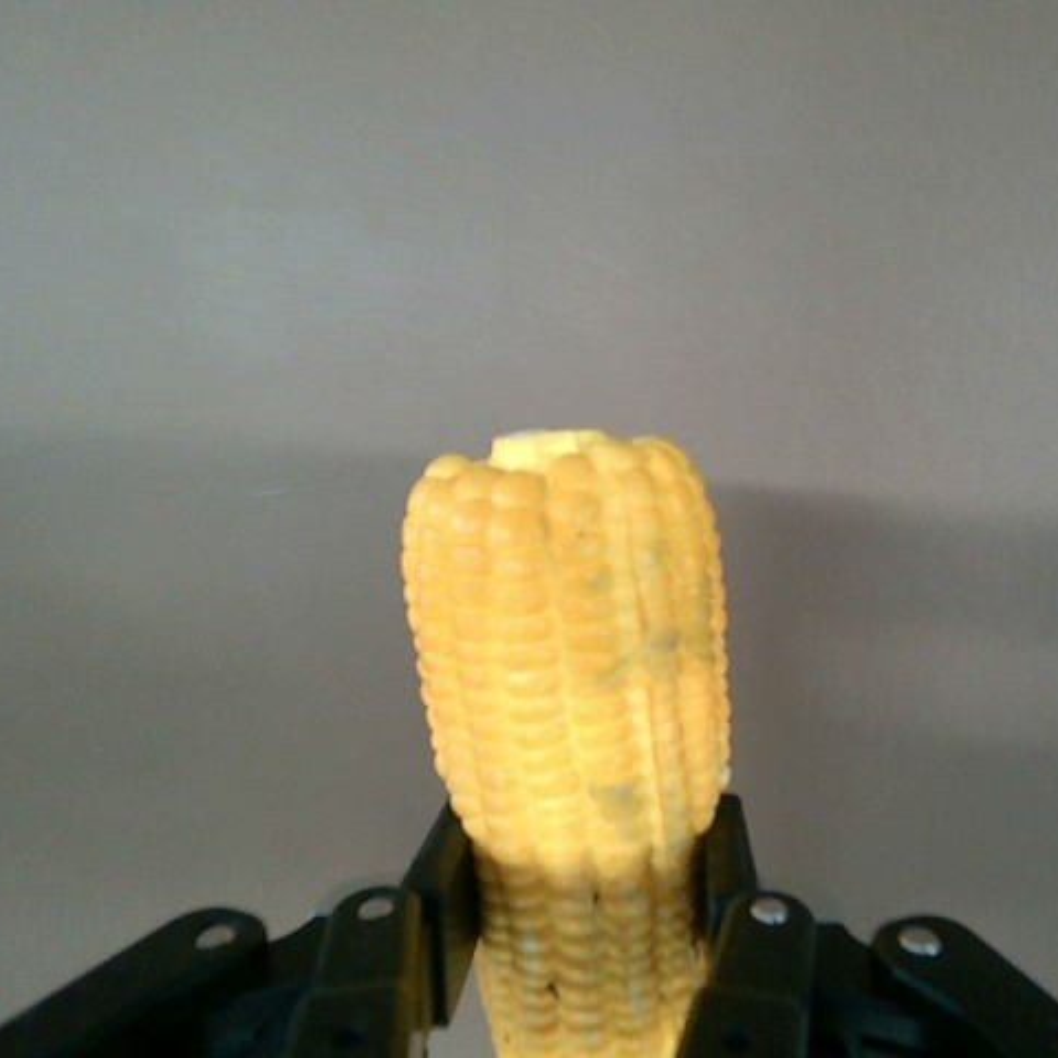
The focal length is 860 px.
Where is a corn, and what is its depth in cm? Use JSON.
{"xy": [558, 560], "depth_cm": 11.8}
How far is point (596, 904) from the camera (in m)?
0.13
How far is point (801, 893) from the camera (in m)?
0.26
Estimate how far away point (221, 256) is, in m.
0.24
